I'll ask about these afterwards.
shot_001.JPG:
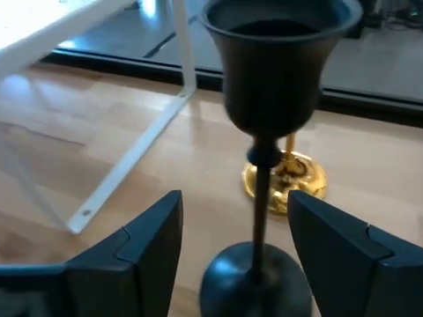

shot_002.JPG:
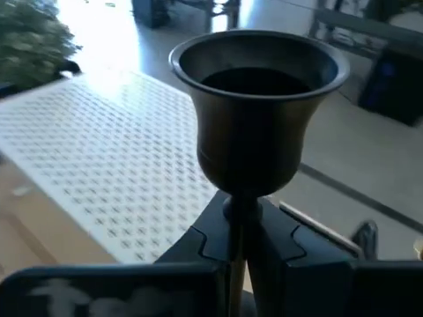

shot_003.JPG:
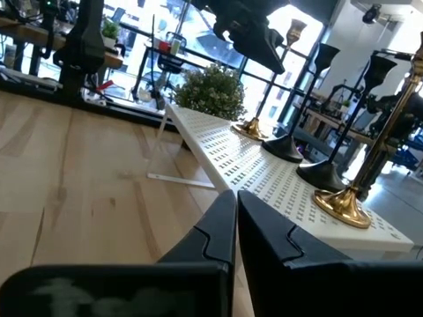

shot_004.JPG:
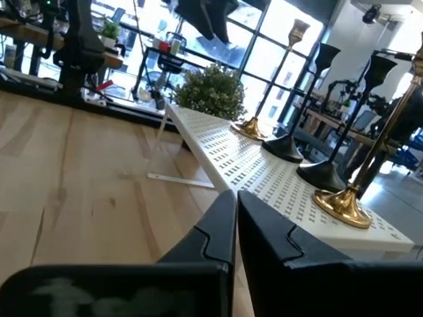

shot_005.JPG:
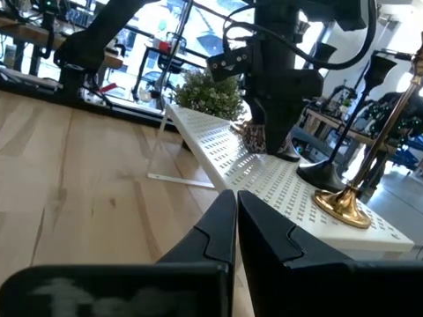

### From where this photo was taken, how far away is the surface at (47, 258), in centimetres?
28.2

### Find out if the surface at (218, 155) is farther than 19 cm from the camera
yes

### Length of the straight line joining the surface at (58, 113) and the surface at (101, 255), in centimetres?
40.1

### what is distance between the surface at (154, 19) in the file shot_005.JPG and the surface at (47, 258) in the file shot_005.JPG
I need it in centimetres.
353.2

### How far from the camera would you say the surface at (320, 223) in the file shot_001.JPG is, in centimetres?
8.0

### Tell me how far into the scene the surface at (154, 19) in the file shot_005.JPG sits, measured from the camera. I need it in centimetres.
332.9

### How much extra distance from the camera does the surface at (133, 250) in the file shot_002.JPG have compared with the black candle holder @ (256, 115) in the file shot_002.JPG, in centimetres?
14.8

